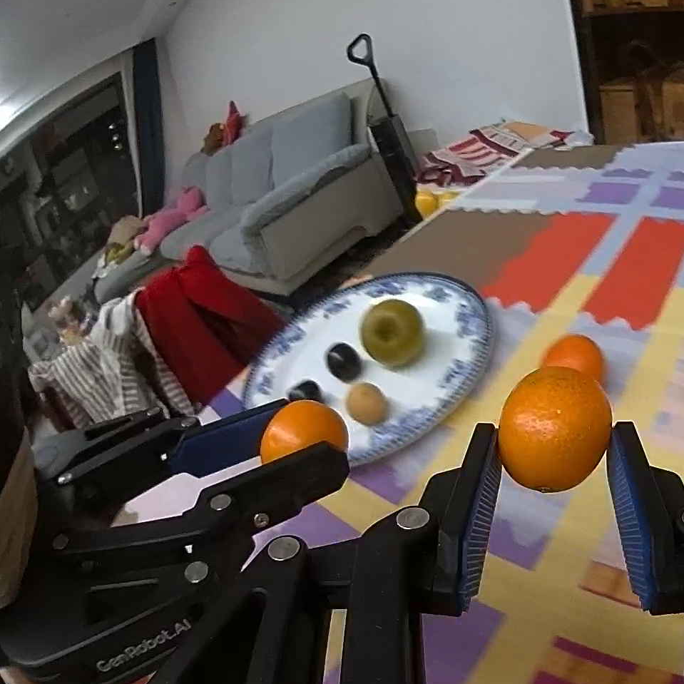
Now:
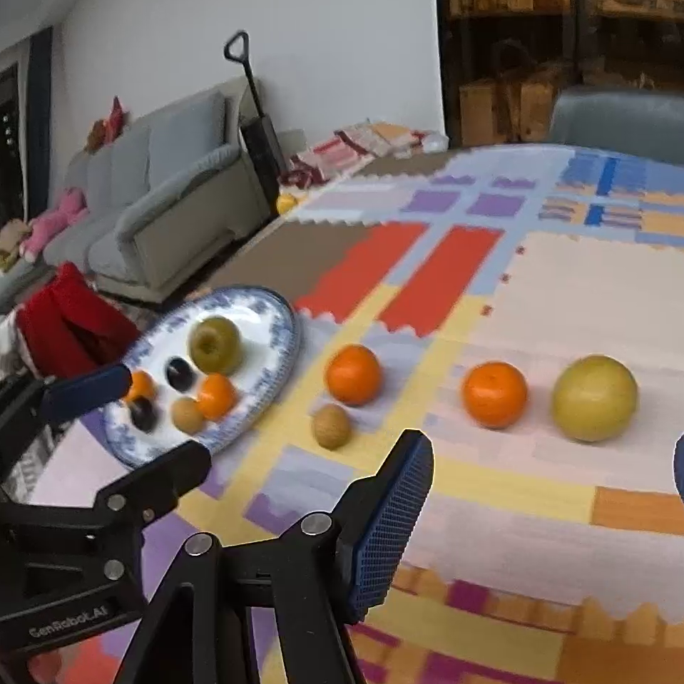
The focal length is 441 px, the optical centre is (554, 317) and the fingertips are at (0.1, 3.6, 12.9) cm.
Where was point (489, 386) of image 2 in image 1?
out of view
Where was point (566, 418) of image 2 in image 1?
out of view
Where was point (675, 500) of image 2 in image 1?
out of view
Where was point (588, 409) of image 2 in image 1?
out of view
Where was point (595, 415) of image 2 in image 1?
out of view
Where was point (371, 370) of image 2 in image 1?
[597, 362]
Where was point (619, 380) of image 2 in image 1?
out of view
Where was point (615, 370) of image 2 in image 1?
out of view
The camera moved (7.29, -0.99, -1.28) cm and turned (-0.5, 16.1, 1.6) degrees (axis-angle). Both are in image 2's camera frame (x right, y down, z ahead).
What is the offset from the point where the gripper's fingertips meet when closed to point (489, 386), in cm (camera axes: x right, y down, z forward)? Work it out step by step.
Same point in image 1: out of view, so can't triangulate
Depth ≈ 25.1 cm
Right of the camera = (x − centre x) × depth ÷ focal length = (489 − 554) × 25.1 ÷ 441 = -3.7 cm
Down from the camera = (y − centre y) × depth ÷ focal length = (386 − 317) × 25.1 ÷ 441 = 3.9 cm
From the fingertips = (right, down, depth) − fingertips = (-3.7, 3.9, 25.1) − (0.1, 3.6, 12.9) = (-3.8, 0.3, 12.2) cm
Would closing now pinch that exact spot? no
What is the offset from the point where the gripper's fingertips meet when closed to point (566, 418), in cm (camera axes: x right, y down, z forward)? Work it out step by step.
Same point in image 1: out of view, so can't triangulate
Depth ≈ 24.1 cm
Right of the camera = (x − centre x) × depth ÷ focal length = (566 − 554) × 24.1 ÷ 441 = 0.7 cm
Down from the camera = (y − centre y) × depth ÷ focal length = (418 − 317) × 24.1 ÷ 441 = 5.5 cm
From the fingertips = (right, down, depth) − fingertips = (0.7, 5.5, 24.1) − (0.1, 3.6, 12.9) = (0.6, 1.9, 11.2) cm
Would closing now pinch that exact spot? no
